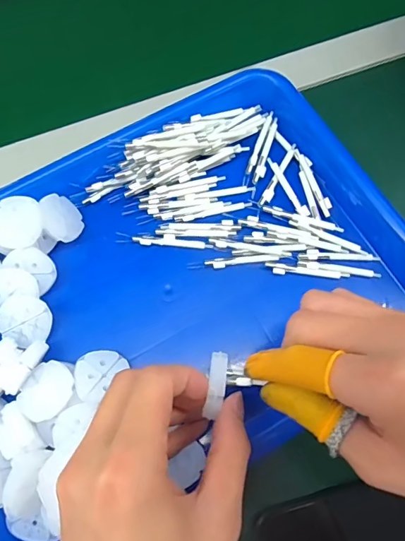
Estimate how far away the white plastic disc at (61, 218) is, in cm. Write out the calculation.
Edge pixels: (57, 194), (57, 242)
Actual size ≈ 3.5 cm
Apparent size = 242 - 194 = 48 px
Focal length ≈ 430 px
Distance from the camera = focal length × actual size / apparent size = 430 × 3.5 / 48 = 31.4 cm
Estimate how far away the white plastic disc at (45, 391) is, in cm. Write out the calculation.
Edge pixels: (68, 368), (23, 415)
Actual size ≈ 4.0 cm
Apparent size = √((68 - 23)² + (415 - 368)²) = 65 px
Distance from the camera = focal length × actual size / apparent size = 430 × 4.0 / 65 = 26.5 cm
